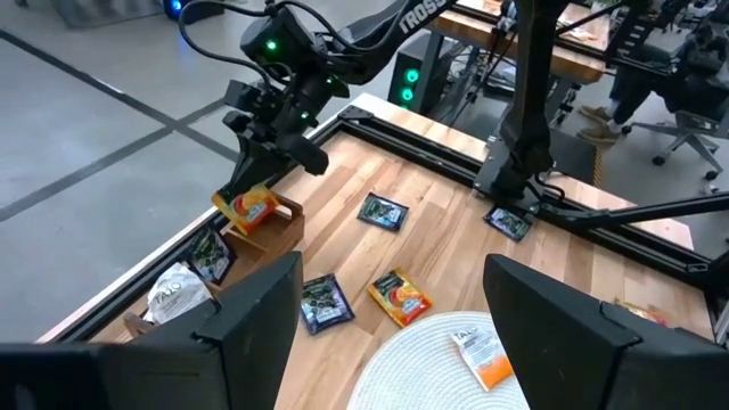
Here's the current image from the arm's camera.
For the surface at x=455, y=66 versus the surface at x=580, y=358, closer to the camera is the surface at x=580, y=358.
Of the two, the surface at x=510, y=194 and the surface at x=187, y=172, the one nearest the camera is the surface at x=510, y=194.
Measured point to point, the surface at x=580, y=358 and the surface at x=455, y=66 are 2.6 meters apart.
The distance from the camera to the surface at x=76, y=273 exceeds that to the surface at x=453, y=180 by 0.6 meters.
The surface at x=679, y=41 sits 1.4 meters from the camera.
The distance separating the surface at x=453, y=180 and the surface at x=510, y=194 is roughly 0.1 meters.
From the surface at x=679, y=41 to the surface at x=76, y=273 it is 2.4 meters.
